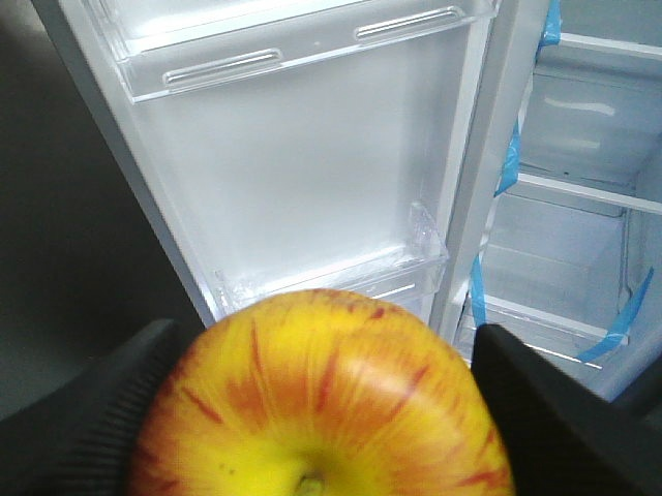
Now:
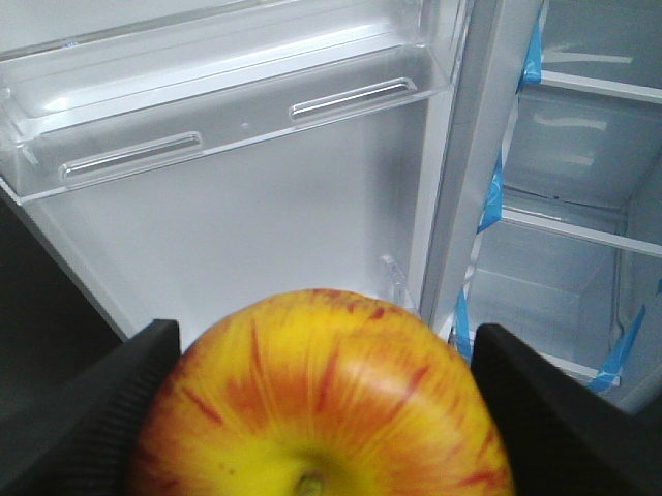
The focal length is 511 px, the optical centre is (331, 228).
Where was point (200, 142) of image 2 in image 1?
[279, 56]
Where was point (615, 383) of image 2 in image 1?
[624, 342]
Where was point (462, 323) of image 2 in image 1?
[478, 288]
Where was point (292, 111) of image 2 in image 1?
[357, 32]
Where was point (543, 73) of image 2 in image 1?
[562, 35]
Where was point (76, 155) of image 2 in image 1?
[175, 66]
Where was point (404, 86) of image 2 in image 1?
[453, 13]
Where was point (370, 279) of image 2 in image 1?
[399, 227]
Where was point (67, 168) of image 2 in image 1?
[169, 76]
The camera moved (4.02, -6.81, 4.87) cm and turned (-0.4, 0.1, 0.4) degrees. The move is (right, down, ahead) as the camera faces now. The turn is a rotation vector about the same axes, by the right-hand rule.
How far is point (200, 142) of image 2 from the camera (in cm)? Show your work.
Same point in image 1: (279, 56)
Lens distortion: small
With the camera's turn undone = (279, 56) rotated by (0.4, -0.1, -0.4) degrees = (277, 52)
Disparity in y = 52 - 142 = -90 px
Pixels from centre = 52 - 228 = -176 px
Depth = (focal length * move down - pixels from centre * move ahead) / disparity = (511 * (-6.81) - (-176) * 4.87) / (-90) = (-3479.91 - (-857.12)) / (-90) = -2622.79 / (-90) = 29.1 cm
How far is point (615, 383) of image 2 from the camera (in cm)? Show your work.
Same point in image 1: (624, 342)
Lens distortion: small
With the camera's turn undone = (624, 342) rotated by (0.4, -0.1, -0.4) degrees = (623, 336)
Disparity in y = 336 - 383 = -47 px
Pixels from centre = 336 - 228 = 108 px
Depth = (focal length * move down - pixels from centre * move ahead) / disparity = (511 * (-6.81) - 108 * 4.87) / (-47) = (-3479.91 - 525.96) / (-47) = -4005.87 / (-47) = 85.2 cm
